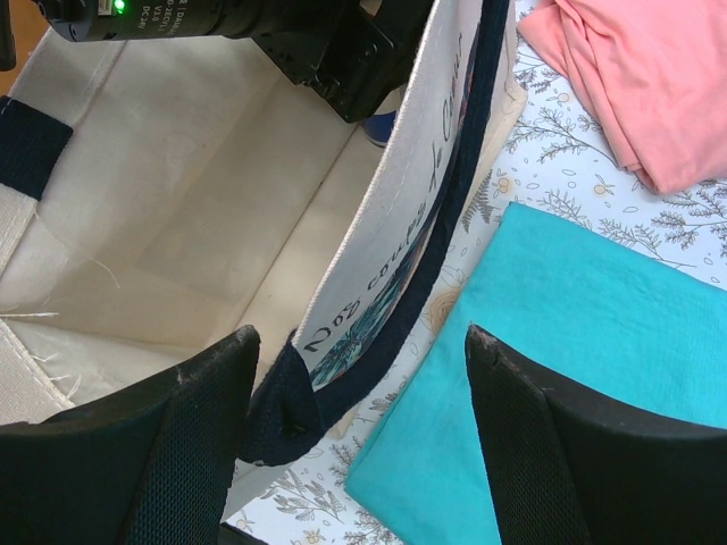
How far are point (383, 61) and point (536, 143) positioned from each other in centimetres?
22.4

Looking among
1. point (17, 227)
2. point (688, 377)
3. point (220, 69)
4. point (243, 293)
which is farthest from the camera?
point (243, 293)

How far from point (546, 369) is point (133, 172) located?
0.739 feet

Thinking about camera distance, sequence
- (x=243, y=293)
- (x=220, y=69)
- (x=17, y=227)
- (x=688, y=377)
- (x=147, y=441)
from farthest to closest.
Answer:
(x=243, y=293), (x=688, y=377), (x=220, y=69), (x=17, y=227), (x=147, y=441)

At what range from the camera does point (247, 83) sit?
29.0cm

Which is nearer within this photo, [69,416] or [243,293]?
[69,416]

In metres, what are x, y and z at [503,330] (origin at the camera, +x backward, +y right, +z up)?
(-0.339, 0.106, -0.041)

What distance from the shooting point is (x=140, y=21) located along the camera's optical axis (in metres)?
0.148

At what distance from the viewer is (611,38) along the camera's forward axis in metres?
0.364

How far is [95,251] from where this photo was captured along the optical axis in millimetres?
232

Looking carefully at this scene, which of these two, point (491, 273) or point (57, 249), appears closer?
point (57, 249)

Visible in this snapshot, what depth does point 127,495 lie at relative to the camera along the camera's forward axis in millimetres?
68

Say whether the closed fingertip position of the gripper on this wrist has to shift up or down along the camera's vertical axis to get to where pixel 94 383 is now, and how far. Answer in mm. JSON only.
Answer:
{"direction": "down", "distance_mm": 27}

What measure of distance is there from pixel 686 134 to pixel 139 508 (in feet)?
1.406

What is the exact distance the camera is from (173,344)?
320 mm

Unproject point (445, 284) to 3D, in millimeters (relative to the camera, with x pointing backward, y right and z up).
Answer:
(-380, 70, -6)

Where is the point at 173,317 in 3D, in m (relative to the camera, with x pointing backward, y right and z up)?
(-0.316, -0.135, -0.028)

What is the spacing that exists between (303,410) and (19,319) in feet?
0.495

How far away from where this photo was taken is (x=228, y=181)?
319mm

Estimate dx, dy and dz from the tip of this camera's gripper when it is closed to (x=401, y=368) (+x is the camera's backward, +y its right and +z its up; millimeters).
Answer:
(-226, 33, -57)

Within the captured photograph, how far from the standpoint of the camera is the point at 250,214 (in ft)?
1.185

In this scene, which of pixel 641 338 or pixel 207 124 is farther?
pixel 641 338

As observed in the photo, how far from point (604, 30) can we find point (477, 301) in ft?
0.823

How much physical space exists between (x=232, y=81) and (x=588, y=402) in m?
0.273

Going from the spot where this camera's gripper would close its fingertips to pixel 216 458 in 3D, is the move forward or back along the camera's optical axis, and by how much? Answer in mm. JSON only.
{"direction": "back", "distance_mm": 43}

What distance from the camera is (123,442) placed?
0.066 meters

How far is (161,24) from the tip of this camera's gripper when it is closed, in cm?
12.8
